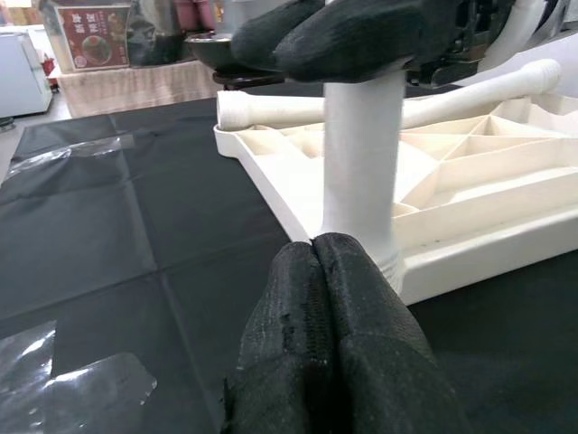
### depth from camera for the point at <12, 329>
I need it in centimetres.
Somewhere near 24.5 centimetres.

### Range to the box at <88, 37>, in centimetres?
Close to 105.2 centimetres.

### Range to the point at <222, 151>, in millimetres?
It's about 475 millimetres away.

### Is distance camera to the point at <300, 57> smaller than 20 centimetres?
yes

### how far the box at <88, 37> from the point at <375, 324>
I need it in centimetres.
It's about 127.3 centimetres.

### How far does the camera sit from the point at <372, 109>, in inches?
About 6.3 inches from the camera.

